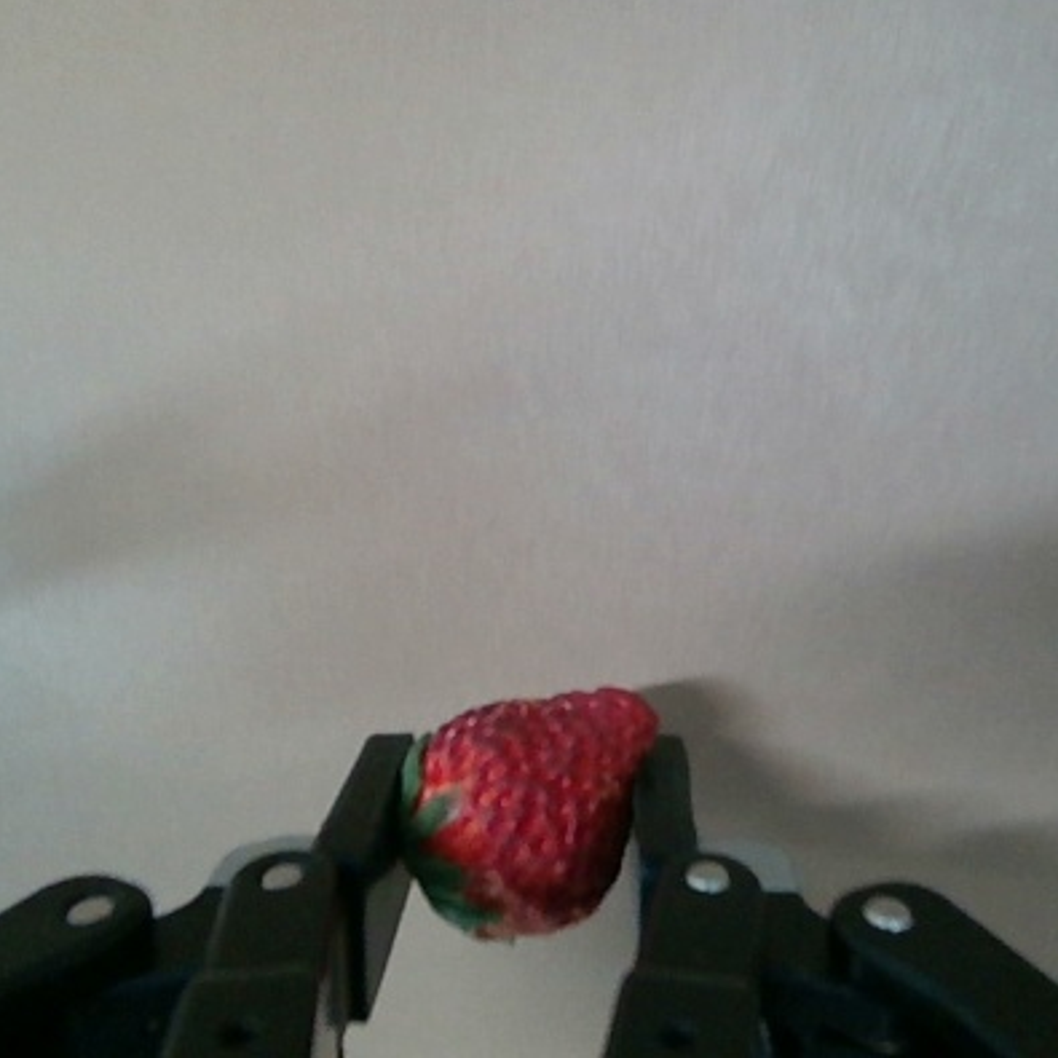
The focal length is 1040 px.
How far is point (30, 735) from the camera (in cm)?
25.0
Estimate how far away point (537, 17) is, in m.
0.179
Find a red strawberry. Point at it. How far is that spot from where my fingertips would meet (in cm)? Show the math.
Where the fingertips would meet: pixel (527, 796), depth ≈ 16.4 cm
Red strawberry: pixel (515, 791), depth ≈ 13.1 cm
Ahead = object depth − fingertip depth = 13.1 − 16.4 = -3.3 cm
Right of the fingertips ≈ 0.1 cm
Down from the fingertips ≈ -1.3 cm
Distance = √(ahead² + right² + down²) = √((-3.3)² + 0.1² + (-1.3)²) = 3.5 cm
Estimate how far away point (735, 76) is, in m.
0.163
